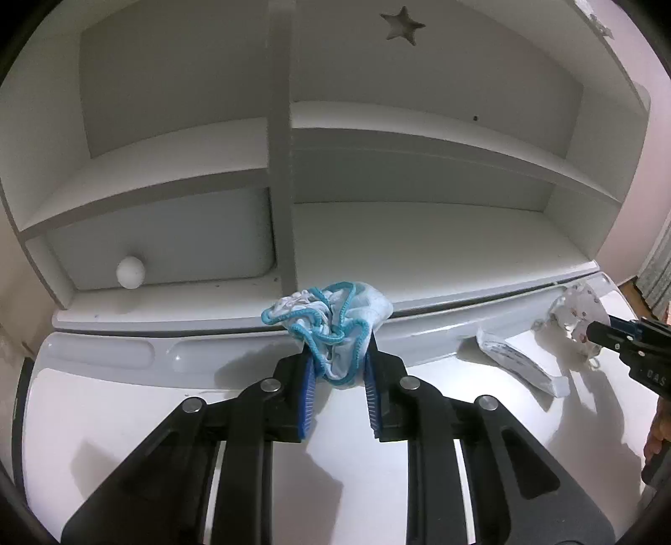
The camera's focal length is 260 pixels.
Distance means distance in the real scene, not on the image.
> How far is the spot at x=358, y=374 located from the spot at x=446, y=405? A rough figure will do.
about 4 centimeters
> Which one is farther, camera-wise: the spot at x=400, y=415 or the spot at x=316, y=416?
the spot at x=316, y=416
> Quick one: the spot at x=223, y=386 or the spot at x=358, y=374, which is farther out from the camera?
the spot at x=223, y=386
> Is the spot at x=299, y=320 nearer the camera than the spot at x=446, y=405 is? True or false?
false
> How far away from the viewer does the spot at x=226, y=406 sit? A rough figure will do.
about 7 centimeters
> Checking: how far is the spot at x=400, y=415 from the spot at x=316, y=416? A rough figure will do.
about 9 centimeters
